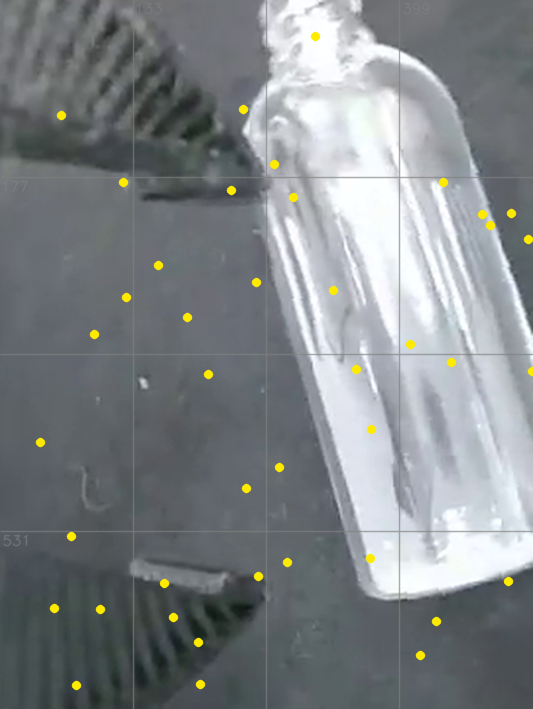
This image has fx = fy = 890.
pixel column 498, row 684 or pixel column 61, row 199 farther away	Pixel column 61, row 199
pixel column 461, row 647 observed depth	17.6 cm
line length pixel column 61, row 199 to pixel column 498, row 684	15.1 cm
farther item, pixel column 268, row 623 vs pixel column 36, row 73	Pixel column 268, row 623
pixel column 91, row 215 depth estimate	22.4 cm
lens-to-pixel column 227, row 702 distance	20.4 cm
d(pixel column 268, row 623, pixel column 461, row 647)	4.4 cm
